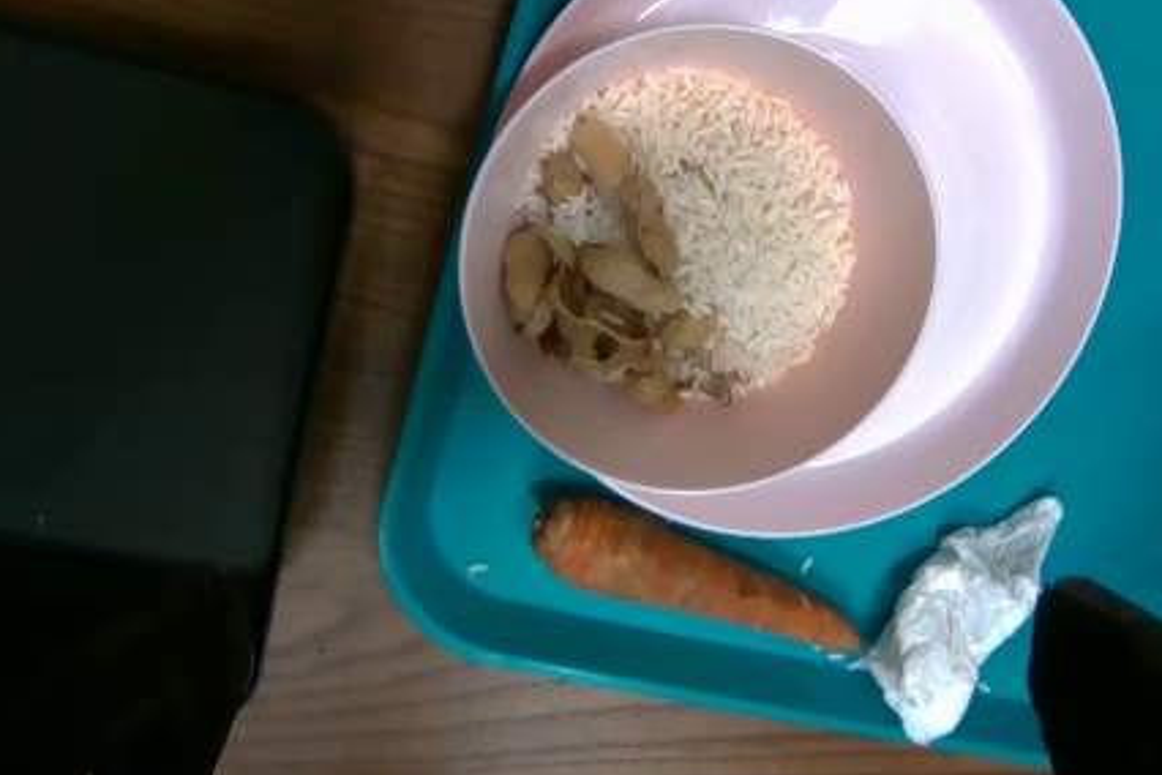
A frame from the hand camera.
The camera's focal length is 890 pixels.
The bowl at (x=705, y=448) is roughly 12.1 centimetres across.
